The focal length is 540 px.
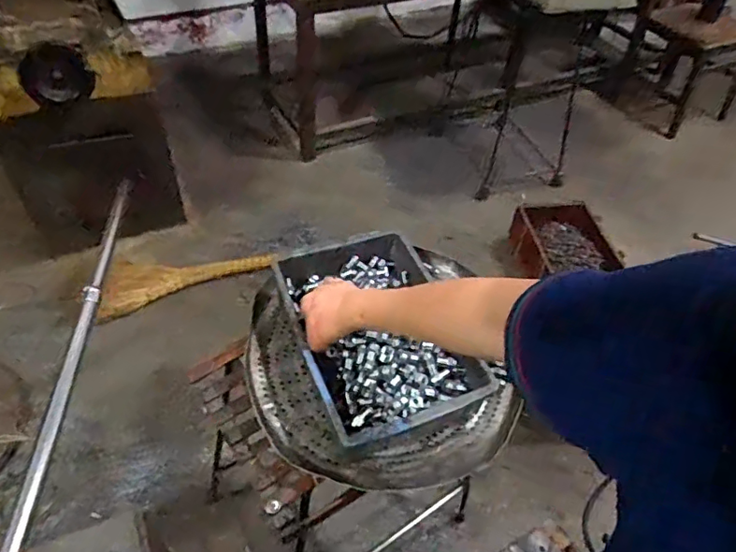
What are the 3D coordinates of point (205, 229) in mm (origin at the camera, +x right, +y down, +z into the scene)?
(-568, -161, 1870)

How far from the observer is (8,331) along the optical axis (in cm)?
151.3

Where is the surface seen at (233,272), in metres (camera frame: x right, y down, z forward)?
(-0.439, -0.010, 1.751)

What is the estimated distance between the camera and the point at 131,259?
181.8cm

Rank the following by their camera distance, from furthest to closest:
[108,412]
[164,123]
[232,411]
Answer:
1. [164,123]
2. [108,412]
3. [232,411]

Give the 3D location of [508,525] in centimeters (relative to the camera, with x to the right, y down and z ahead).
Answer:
(32.3, 57.5, 125.0)

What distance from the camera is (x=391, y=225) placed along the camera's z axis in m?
1.819

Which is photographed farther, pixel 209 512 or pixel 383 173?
pixel 383 173

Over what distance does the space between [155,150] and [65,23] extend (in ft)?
1.506

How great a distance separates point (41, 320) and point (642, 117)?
2580 mm

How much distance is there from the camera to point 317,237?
1889mm

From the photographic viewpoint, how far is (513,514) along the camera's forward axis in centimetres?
126.6

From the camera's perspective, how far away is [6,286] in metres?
1.611

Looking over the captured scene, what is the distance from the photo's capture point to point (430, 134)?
224.0 cm

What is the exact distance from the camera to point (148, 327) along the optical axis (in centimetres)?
158.4

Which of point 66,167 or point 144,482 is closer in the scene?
point 144,482

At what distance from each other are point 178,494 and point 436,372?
89.5cm

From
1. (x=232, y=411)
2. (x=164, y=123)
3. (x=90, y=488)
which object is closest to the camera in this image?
(x=232, y=411)

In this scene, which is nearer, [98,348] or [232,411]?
[232,411]

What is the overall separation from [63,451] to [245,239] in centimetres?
87.6

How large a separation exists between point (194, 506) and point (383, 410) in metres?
0.859

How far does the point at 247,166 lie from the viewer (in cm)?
195.5

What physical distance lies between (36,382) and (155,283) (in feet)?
1.357
